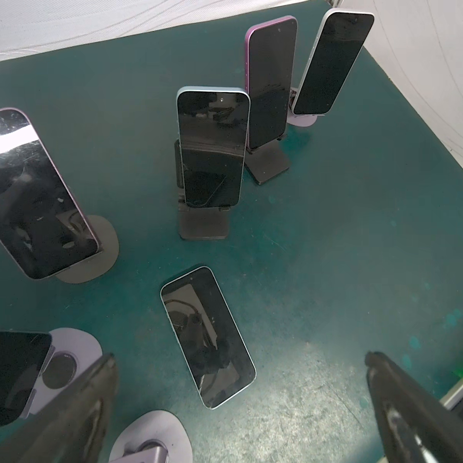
Q: Is the pink phone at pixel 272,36 placed to the left of the hand? Answer yes or no.
A: no
Q: Down or up: in the picture, where is the black stand at pixel 203,222 compared with the pink phone?
A: down
Q: In this view, is the black stand at pixel 203,222 located to the left of the fingertips? Answer yes or no.
A: yes
